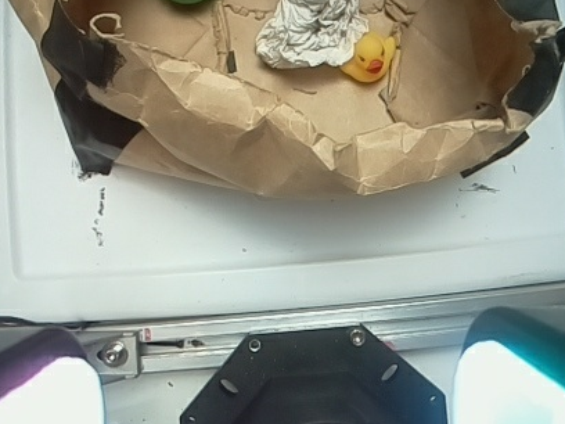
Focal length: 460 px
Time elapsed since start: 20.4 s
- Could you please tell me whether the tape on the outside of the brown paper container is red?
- No, the tape on the outside of the brown paper container is black.
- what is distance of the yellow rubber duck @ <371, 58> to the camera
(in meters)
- 0.269 m
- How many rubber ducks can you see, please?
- One rubber duck.
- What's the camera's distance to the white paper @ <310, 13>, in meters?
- 0.267 m
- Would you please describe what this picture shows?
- A robot's wrist camera looks down at an open brown paper container on a white surface, with a small toy and some crumpled material inside and parts of the gripper in the foreground.
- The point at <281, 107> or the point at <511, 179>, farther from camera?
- the point at <511, 179>
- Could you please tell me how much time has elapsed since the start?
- 20.4 seconds have elapsed since the start.
